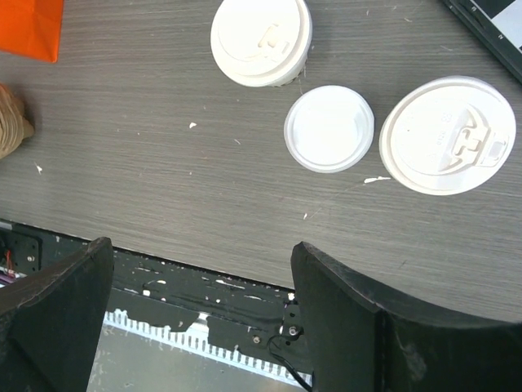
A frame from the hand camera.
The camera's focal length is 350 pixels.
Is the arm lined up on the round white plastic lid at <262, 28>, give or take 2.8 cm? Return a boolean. False
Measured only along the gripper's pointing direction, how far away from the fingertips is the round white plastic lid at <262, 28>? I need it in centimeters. Roughly 22.5 cm
